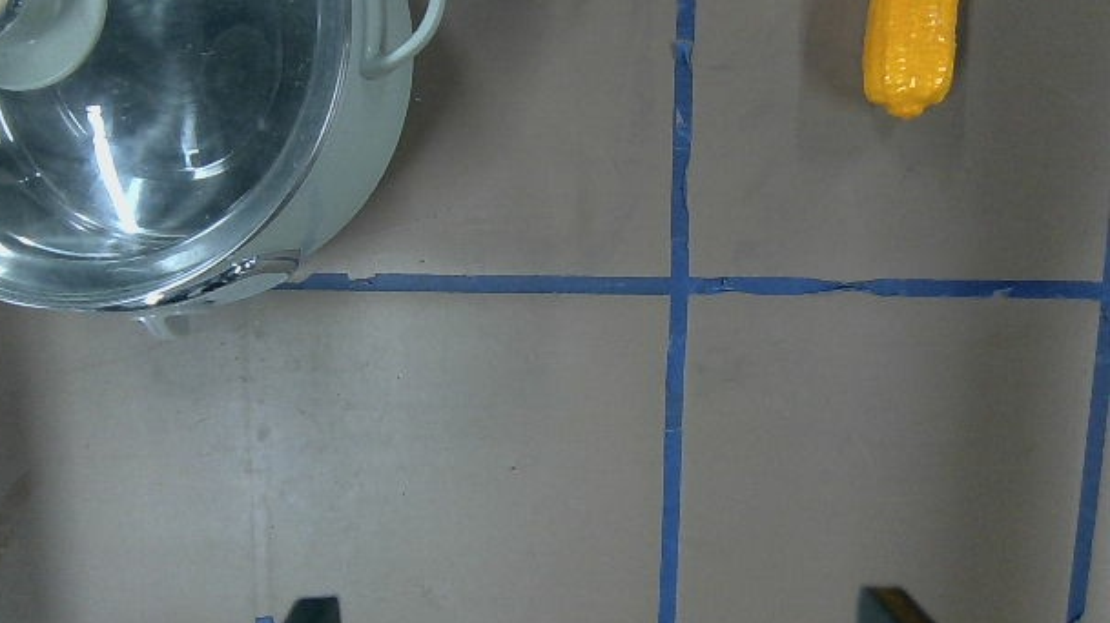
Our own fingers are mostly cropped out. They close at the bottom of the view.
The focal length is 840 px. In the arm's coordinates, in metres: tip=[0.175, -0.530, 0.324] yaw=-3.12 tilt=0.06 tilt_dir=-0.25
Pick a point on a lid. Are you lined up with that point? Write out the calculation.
Lid: pixel (82, 137)
Going straight down, the gripper lands at: (588, 363)
Error right in the image ≈ -0.232 m
Error up in the image ≈ 0.123 m
Image right, in the arm's axes = (cos(yaw), sin(yaw)) = (cos(-3.12), sin(-3.12)) = (-1.000, -0.022)
Image up, in the arm's axes = (-sin(yaw), cos(yaw)) = (0.022, -1.000)
Move = error right * image right + error up * image up = -0.232 * (-1.000, -0.022) + 0.123 * (0.022, -1.000) = (0.235, -0.118) m
New position = tip + move = (0.175, -0.530) + (0.235, -0.118) = (0.410, -0.648) m
Length of the move = sqrt(0.235^2 + (-0.118)^2) = 0.263 m
Lined up (within 0.02 m)? 0.263 >= 0.02, so no
